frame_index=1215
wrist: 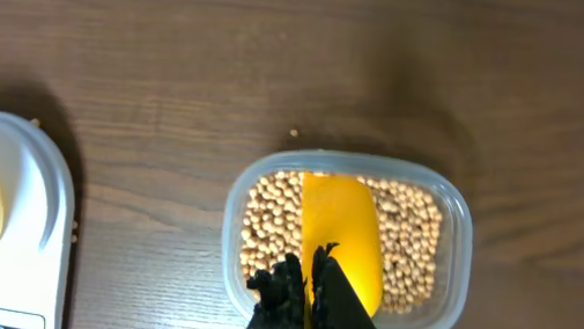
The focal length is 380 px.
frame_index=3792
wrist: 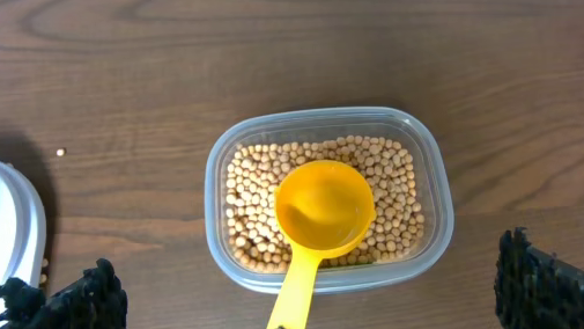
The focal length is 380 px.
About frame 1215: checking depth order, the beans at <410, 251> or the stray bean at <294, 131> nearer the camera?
The beans.
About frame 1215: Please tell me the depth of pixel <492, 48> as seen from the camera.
Around 302 millimeters.
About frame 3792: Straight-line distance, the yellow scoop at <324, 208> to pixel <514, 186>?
Around 181 millimeters.
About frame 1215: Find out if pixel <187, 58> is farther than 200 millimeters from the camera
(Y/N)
Y.
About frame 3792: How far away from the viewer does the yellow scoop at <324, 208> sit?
Around 255 millimeters.
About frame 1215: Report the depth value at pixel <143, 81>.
Around 324 millimeters.
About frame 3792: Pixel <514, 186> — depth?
Around 318 millimeters.
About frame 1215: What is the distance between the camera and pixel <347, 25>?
Around 310 millimeters.
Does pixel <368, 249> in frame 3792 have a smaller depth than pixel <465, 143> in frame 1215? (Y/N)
Y.
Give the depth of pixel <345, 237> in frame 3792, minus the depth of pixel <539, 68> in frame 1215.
-63 millimeters.
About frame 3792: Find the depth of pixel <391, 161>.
Around 278 millimeters.
